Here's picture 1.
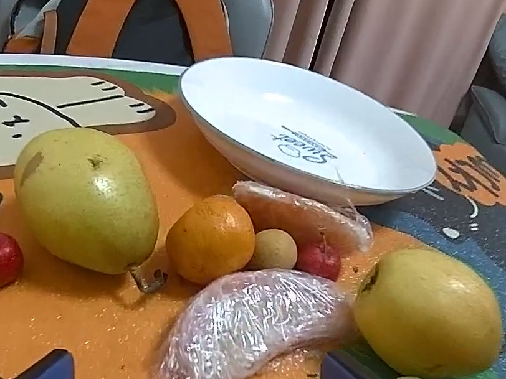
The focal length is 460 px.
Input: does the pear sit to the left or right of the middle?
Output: left
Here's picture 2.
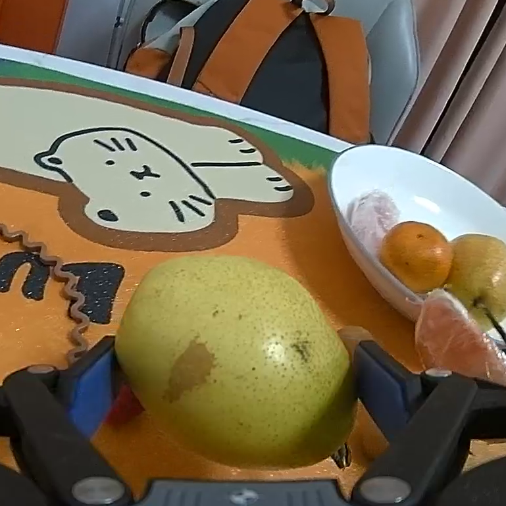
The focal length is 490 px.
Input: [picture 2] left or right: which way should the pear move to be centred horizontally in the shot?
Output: left
